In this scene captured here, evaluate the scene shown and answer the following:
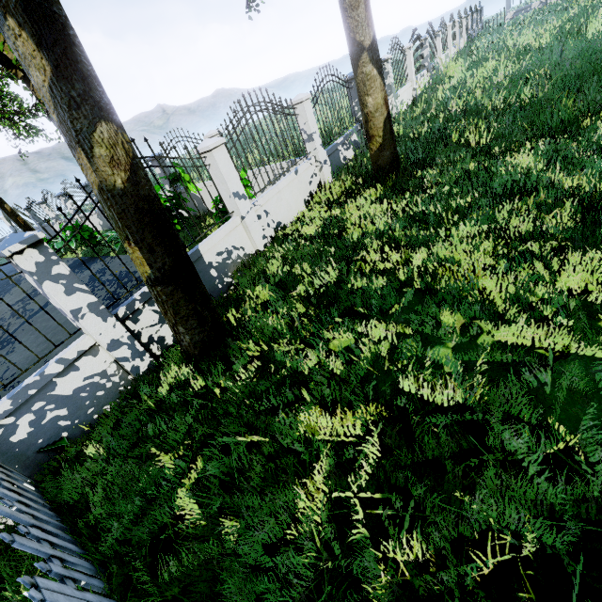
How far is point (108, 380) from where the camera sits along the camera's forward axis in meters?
4.23

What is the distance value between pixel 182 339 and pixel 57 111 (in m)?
2.61

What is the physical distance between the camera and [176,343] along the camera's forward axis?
5047mm

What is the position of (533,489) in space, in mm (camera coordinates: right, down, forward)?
(1468, 1189, 1898)

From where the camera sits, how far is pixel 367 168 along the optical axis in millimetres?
8305

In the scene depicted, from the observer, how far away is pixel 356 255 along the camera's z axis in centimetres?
486

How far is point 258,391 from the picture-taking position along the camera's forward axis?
3.66m

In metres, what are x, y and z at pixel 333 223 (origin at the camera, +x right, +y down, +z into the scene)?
(0.64, -1.53, 5.93)

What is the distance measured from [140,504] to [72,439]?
6.04ft

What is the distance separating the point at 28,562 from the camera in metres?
2.92

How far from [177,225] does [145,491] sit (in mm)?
8042

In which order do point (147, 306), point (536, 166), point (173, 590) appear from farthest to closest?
point (536, 166) > point (147, 306) > point (173, 590)

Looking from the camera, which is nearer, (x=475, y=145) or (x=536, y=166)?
(x=536, y=166)

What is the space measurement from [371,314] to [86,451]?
3745mm

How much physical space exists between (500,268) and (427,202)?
224cm

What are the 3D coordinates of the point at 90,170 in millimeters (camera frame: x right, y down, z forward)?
(-2048, -1269, 2932)

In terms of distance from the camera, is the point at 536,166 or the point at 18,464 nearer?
the point at 18,464

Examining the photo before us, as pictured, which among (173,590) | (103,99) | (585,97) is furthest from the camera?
(585,97)

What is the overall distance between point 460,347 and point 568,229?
79.4 inches

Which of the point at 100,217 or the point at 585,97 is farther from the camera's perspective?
the point at 100,217

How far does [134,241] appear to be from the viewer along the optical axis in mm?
3270

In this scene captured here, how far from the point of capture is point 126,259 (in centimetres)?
1106

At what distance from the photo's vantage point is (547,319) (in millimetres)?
3150
